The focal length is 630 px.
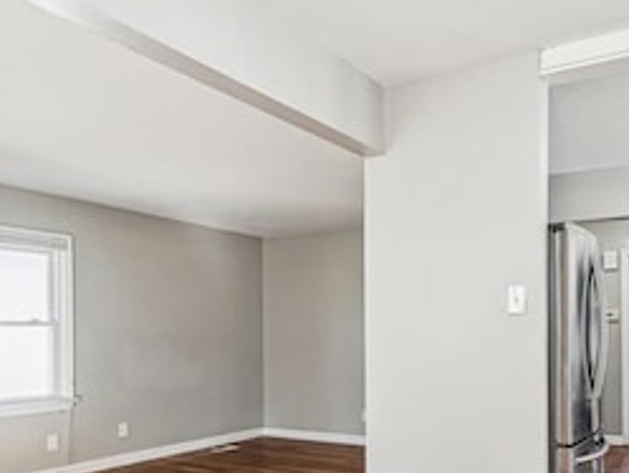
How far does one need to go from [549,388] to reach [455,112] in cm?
140

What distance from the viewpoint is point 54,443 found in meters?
5.85

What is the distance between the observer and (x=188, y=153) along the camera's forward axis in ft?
15.4

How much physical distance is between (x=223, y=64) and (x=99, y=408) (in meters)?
4.65

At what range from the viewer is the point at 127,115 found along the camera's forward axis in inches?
157

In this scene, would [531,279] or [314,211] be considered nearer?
[531,279]

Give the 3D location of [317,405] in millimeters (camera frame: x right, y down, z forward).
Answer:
(71, 2088, 7561)

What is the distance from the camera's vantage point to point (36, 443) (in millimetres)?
5717

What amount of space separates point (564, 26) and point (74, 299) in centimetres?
495

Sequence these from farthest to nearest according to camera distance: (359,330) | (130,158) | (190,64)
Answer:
(359,330) > (130,158) > (190,64)

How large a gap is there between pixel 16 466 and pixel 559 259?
4883mm

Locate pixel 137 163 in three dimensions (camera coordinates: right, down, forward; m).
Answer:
(-1.22, -0.48, 5.00)

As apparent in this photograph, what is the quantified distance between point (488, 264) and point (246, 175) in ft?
9.11

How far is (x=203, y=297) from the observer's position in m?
7.45

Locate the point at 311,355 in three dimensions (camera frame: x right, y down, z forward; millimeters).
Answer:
(19, 1482, 7680)

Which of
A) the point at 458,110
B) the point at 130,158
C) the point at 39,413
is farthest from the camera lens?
the point at 39,413

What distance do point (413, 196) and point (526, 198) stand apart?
61 centimetres

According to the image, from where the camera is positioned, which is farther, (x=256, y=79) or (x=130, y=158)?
(x=130, y=158)

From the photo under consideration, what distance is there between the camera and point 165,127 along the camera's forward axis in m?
4.19

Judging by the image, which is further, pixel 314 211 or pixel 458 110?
pixel 314 211

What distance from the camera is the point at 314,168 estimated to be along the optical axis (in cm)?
498

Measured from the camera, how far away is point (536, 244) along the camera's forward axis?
2.74m

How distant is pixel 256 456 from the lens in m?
6.54
